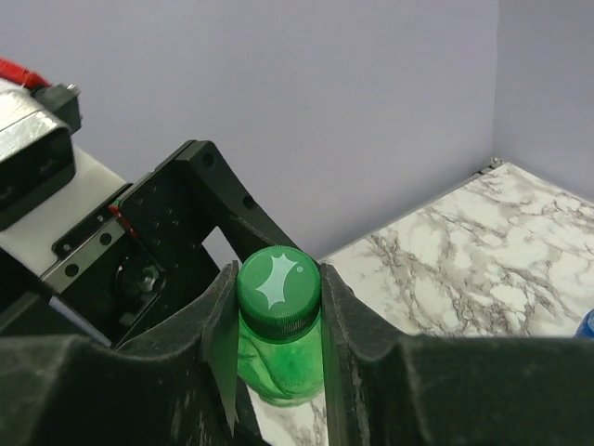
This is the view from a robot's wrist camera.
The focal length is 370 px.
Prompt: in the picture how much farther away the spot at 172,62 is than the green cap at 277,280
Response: Around 37.4 cm deeper.

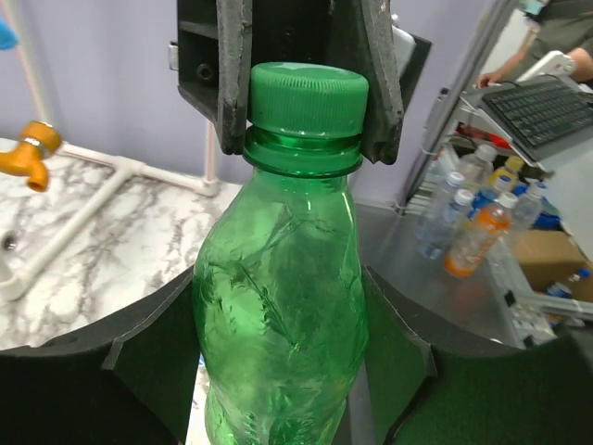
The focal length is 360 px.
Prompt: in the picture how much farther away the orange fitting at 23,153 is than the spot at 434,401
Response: Around 32.5 cm deeper.

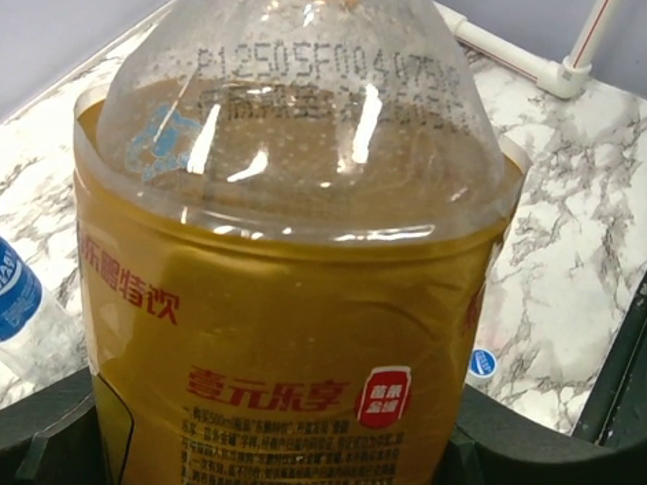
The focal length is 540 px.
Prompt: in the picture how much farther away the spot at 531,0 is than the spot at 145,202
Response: Around 70.5 cm deeper.

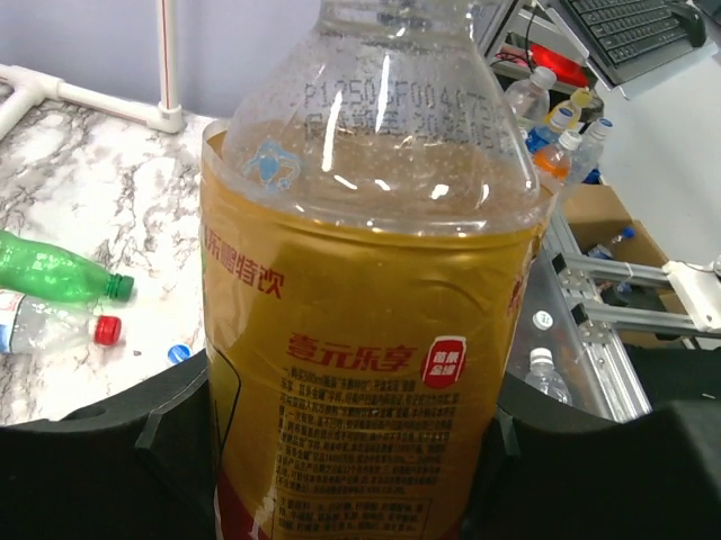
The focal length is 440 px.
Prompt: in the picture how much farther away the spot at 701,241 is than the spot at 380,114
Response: Around 117.7 cm deeper.

